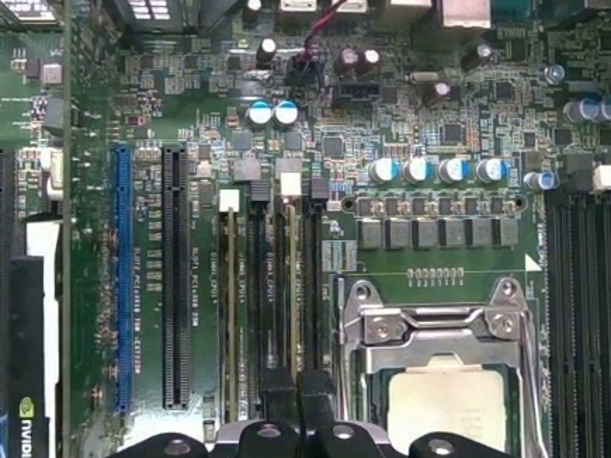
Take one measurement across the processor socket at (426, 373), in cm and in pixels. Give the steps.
Actual size ≈ 7.3 cm
Edge pixels: (339, 374), (537, 372)
Size in pixels = √((537 − 339)² + (374 − 372)²) = 198 px
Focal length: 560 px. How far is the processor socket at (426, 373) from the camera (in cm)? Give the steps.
Depth = focal length × actual size / size in pixels = 560 × 7.3 / 198 = 20.6 cm
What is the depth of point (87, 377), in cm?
14.3
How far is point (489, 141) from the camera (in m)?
0.211
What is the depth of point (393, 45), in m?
0.210
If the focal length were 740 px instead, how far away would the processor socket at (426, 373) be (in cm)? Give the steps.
Depth = focal length × actual size / size in pixels = 740 × 7.3 / 198 = 27.3 cm
